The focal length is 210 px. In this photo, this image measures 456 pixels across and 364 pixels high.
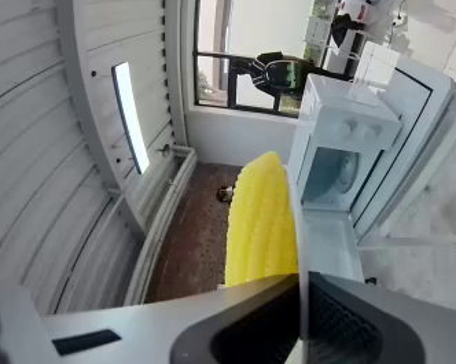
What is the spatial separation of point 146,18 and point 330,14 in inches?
104.41

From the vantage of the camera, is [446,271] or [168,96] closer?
[446,271]

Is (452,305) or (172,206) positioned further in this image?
(172,206)

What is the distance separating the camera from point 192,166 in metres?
4.441

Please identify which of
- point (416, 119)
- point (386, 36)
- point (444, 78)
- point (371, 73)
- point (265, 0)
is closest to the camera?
point (444, 78)

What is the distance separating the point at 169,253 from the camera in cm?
322.6

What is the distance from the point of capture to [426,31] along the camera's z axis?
90.2 centimetres

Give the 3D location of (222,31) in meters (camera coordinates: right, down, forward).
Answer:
(-0.266, -2.450, 3.083)

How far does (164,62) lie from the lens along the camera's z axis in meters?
3.217

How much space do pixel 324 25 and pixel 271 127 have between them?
6.516ft

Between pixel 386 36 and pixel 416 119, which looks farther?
pixel 386 36

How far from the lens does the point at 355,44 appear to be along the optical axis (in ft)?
7.412

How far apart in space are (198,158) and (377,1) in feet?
13.960

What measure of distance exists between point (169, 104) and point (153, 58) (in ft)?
3.227

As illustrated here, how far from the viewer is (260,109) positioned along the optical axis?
3.789m

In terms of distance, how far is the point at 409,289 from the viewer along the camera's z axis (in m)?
1.006

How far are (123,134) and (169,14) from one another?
1848mm

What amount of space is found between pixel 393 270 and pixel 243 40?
3.771 m

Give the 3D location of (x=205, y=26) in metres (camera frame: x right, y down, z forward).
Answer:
(-0.547, -2.513, 3.097)

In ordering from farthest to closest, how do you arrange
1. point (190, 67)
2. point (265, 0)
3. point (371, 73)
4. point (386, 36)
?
point (190, 67)
point (265, 0)
point (386, 36)
point (371, 73)

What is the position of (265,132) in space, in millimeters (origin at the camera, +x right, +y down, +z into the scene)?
(684, -947, 3888)

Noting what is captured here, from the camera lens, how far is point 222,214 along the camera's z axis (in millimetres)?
3661

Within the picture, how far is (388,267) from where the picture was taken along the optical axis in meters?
1.300
